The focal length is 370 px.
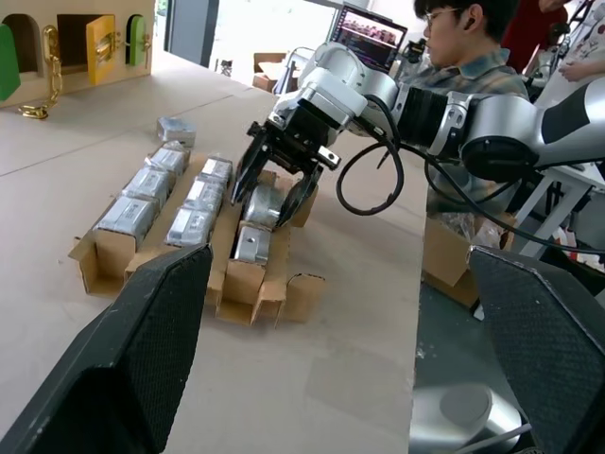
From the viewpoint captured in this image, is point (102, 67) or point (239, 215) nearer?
point (239, 215)

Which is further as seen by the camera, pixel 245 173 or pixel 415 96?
pixel 415 96

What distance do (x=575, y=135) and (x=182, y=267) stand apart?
1.214 ft

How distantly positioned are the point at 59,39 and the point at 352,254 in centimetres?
42.6

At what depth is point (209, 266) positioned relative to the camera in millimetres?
99

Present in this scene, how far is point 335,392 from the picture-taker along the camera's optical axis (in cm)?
23.1

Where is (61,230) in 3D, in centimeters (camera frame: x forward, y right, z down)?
(28.1, -18.4, 0.1)

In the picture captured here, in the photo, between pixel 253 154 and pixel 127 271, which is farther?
pixel 253 154

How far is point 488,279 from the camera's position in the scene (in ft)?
0.29

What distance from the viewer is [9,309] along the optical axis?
0.708 feet

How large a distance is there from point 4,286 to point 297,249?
21.5cm

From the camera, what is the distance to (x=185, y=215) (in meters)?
0.27

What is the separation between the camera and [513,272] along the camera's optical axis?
7.9 cm

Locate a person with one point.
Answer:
[464, 47]

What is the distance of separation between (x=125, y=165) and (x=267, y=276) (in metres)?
0.23

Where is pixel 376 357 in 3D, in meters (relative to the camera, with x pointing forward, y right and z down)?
(0.263, 0.053, 0.091)

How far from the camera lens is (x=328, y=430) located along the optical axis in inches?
8.20

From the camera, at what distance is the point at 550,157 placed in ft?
1.13
